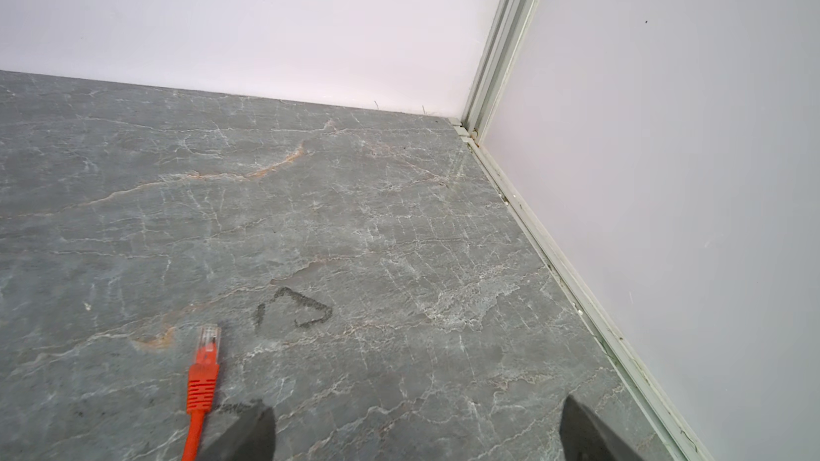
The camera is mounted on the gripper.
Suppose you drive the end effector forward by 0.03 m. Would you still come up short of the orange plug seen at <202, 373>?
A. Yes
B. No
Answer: A
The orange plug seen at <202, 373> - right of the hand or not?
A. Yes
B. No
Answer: B
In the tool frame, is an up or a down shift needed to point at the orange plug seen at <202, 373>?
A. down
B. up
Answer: A
